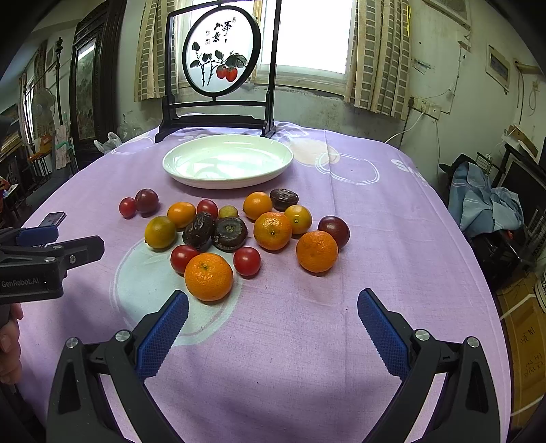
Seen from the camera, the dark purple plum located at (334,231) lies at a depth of 23.4 centimeters.
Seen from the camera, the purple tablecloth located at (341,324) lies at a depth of 17.8 centimeters.
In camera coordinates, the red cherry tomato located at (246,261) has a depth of 20.8 centimeters.
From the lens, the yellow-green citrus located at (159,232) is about 21.8 centimeters away.
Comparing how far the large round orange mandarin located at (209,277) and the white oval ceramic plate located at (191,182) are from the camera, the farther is the white oval ceramic plate.
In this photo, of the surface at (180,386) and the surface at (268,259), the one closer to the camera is the surface at (180,386).
